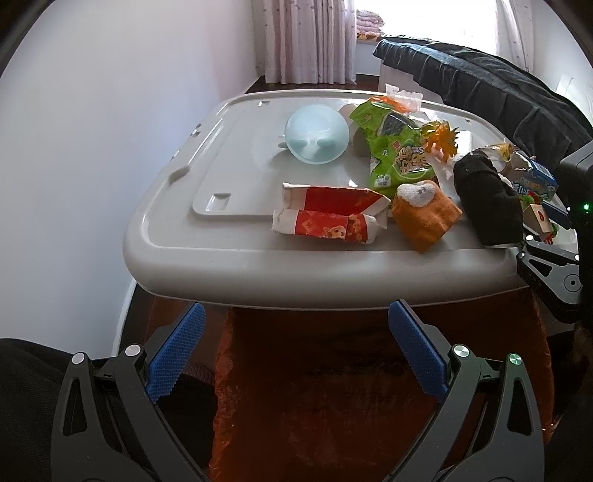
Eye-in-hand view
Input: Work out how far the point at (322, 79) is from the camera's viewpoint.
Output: 1.60 m
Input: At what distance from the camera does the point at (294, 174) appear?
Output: 0.22 m
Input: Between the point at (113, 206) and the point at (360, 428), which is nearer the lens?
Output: the point at (360, 428)
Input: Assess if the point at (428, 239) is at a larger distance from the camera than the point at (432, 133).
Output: no
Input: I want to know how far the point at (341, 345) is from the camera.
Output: 0.27 m
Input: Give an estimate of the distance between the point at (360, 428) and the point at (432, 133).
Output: 0.48 m
